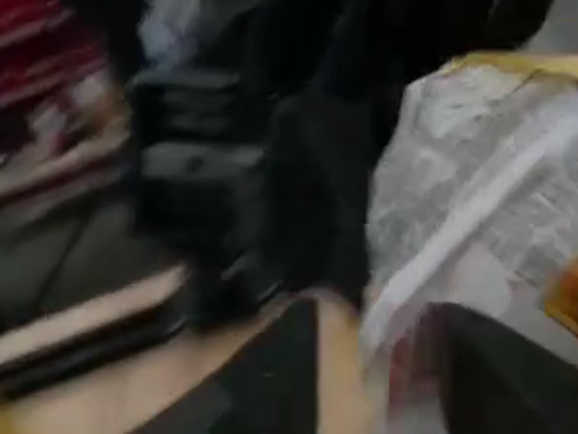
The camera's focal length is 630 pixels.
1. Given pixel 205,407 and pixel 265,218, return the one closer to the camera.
pixel 205,407
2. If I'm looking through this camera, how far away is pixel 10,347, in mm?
844
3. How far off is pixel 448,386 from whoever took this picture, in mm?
96
